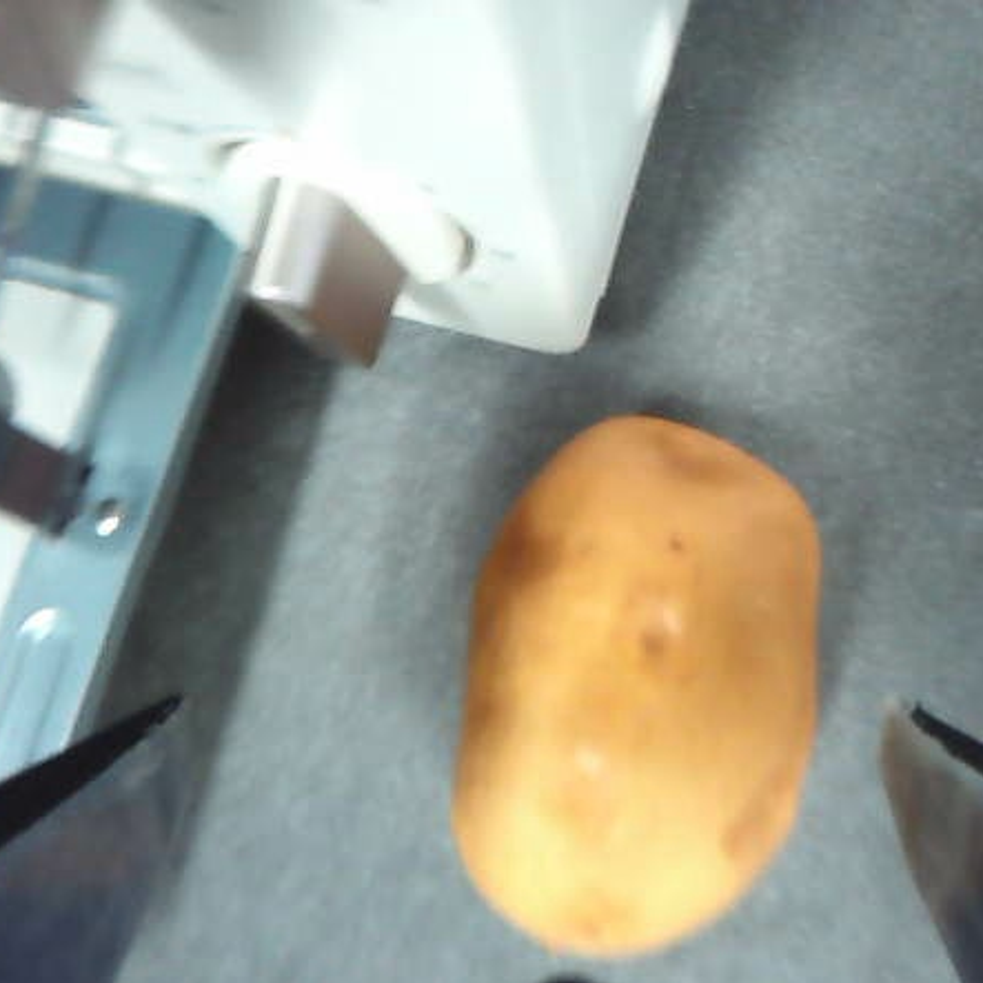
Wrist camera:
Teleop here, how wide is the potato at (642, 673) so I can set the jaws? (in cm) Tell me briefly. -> The real width of the potato at (642, 673) is roughly 6.1 cm.
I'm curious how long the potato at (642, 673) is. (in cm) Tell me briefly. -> The estimated length of the potato at (642, 673) is 9.0 cm.
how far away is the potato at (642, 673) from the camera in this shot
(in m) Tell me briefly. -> The potato at (642, 673) is at a depth of 0.162 m.
